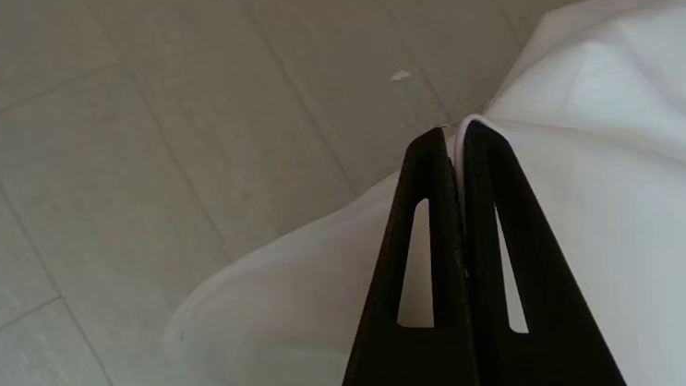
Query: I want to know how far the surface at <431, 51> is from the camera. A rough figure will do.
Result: about 95 cm
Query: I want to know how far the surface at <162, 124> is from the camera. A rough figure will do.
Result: about 85 cm
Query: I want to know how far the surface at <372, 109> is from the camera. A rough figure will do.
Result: about 91 cm
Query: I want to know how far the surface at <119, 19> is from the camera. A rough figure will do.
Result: about 86 cm
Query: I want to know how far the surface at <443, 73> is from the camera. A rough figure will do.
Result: about 95 cm
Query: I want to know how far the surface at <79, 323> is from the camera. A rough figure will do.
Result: about 79 cm
